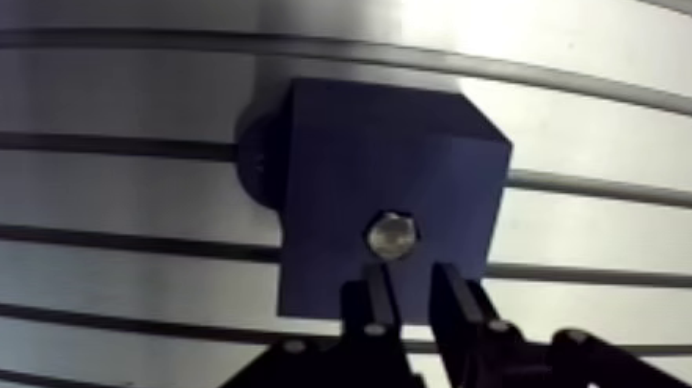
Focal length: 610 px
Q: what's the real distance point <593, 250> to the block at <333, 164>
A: 174 mm
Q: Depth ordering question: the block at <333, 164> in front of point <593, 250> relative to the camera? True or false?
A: true
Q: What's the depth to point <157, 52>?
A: 246 mm
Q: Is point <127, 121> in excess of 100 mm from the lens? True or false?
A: true
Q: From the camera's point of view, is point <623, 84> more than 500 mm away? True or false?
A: false
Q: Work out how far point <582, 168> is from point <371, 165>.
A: 135 mm
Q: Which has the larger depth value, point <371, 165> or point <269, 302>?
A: point <269, 302>
